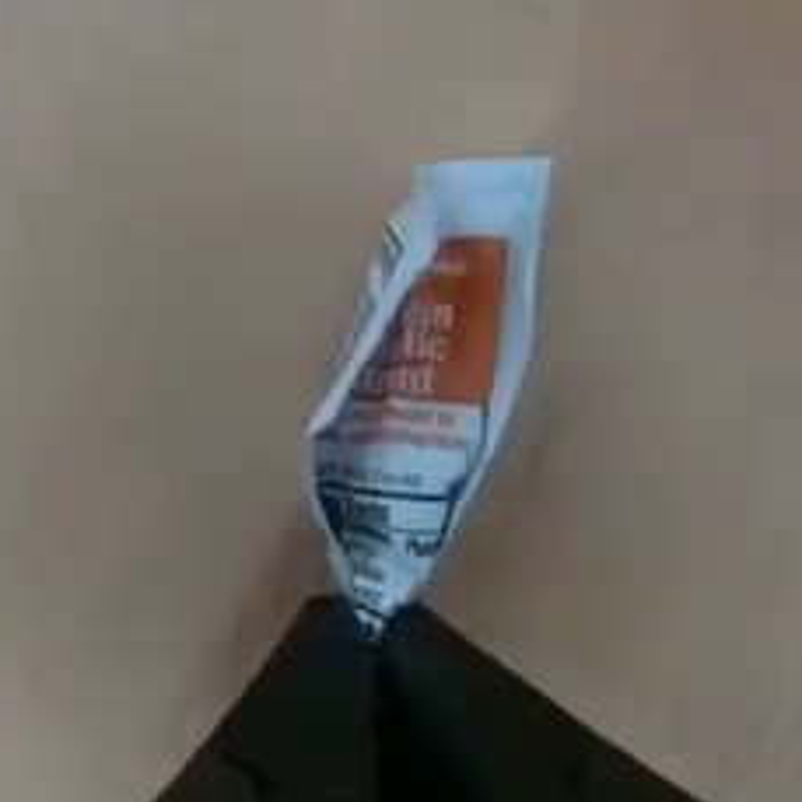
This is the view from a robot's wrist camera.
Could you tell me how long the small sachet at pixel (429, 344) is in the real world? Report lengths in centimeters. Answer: Around 4.0 cm long.
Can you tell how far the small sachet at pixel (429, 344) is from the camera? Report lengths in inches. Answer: It's about 3.9 in away.
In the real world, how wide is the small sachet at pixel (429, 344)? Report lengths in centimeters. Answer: I'd put it at 1.5 cm.
